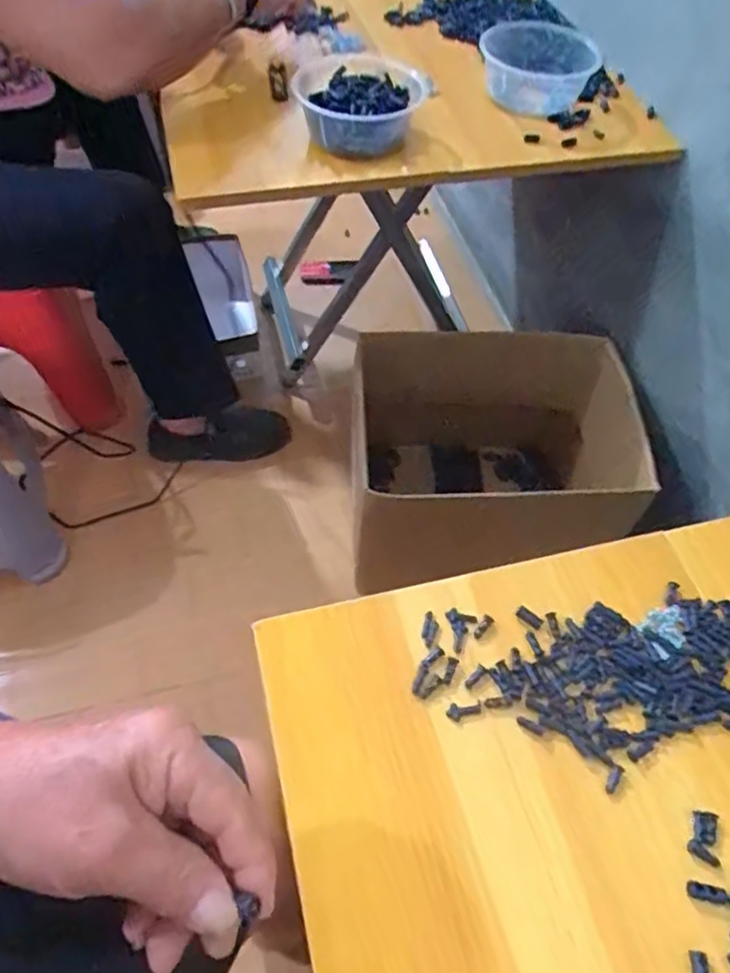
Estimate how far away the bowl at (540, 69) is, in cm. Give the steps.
Endpoints: (484, 66), (602, 66)
Real span ≈ 15.1 cm
Apparent span = 602 − 484 = 118 px
Focal length ≈ 650 px
Distance from the camera = focal length × real span / apparent span = 650 × 15.1 / 118 = 83.2 cm
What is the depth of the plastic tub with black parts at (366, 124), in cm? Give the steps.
Endpoints: (291, 87), (430, 87)
Real span ≈ 16.2 cm
Apparent span = 430 − 291 = 139 px
Distance from the camera = focal length × real span / apparent span = 650 × 16.2 / 139 = 75.8 cm
